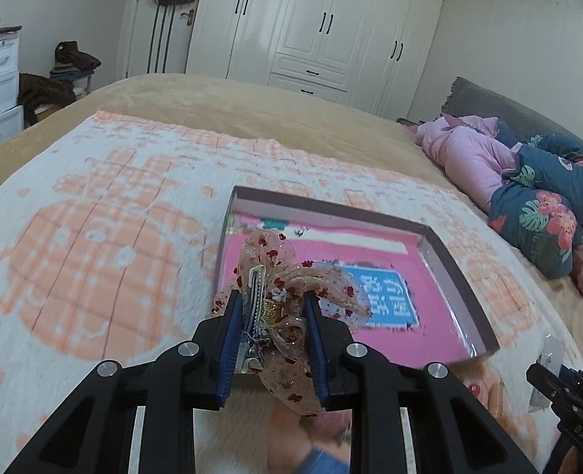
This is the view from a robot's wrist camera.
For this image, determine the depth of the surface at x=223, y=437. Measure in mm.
around 138 millimeters
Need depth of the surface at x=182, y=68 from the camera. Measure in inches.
around 93.3 inches
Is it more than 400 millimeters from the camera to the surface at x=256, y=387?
no
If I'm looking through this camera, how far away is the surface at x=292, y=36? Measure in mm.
around 2007 millimeters
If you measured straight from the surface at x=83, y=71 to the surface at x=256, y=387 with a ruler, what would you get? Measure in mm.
around 2318 millimeters
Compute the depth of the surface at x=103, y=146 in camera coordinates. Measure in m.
around 0.376 meters
